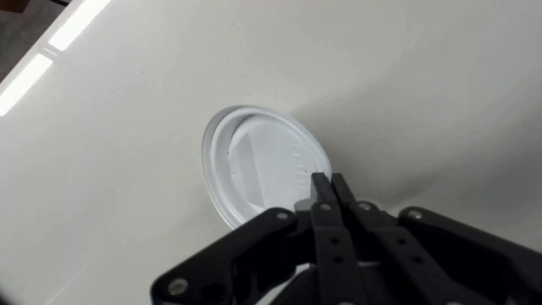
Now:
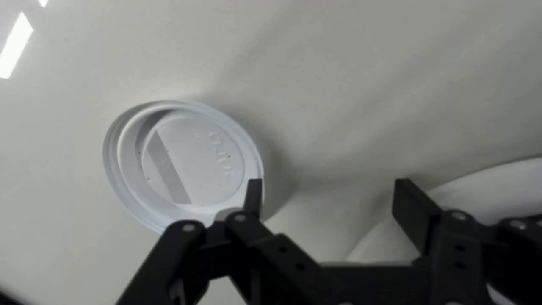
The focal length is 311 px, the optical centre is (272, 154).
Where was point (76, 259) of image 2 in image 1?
out of view
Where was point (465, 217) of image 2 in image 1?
on the gripper
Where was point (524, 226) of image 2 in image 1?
on the gripper
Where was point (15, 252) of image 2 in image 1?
out of view
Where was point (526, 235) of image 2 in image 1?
on the gripper
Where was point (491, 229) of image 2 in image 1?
on the gripper
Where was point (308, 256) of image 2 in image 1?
on the gripper
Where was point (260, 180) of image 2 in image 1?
on the gripper
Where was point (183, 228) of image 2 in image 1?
on the gripper
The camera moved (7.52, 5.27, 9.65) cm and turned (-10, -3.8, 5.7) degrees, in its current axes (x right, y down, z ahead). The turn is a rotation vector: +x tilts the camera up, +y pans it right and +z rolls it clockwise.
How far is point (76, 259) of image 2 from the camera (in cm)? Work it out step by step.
Match in image 1: out of view, so can't triangulate
Depth by eye ≈ 25.0 cm
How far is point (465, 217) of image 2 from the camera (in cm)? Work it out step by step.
Match in image 1: it moves with the camera, so can't triangulate
Depth by eye ≈ 11.9 cm
